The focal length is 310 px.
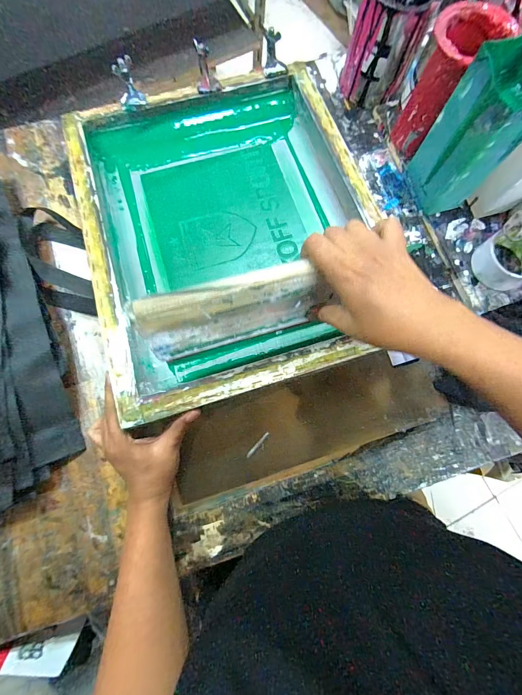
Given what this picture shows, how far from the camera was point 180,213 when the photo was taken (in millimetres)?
485

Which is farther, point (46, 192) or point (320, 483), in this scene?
point (46, 192)

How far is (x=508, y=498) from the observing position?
3.863ft

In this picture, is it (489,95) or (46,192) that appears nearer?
(489,95)

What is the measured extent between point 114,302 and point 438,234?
0.497m

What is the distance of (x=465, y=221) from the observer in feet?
1.636

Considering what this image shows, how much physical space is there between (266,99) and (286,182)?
0.160 meters

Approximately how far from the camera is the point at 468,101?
364 millimetres

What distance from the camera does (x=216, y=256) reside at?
0.462m

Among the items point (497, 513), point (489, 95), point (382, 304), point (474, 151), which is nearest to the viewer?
point (382, 304)

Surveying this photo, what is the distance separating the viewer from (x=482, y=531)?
123.3 centimetres

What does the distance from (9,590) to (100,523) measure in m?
0.131

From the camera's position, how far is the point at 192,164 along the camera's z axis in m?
0.510

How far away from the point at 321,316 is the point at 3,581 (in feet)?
1.697

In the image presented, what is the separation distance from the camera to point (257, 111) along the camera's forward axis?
0.527m

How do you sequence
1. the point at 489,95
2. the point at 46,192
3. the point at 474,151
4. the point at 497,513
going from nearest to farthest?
the point at 489,95
the point at 474,151
the point at 46,192
the point at 497,513

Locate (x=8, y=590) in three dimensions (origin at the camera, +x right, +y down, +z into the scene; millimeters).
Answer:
(-319, 308, 394)

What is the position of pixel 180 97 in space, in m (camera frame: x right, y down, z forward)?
(-0.129, -0.403, 0.501)

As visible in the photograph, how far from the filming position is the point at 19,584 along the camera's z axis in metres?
0.395

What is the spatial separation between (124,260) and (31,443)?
27.5 cm

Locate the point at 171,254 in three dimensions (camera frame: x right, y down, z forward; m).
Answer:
(-0.133, -0.138, 0.461)

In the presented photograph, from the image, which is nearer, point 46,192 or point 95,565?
point 95,565

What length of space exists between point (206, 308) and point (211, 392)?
11.9 centimetres
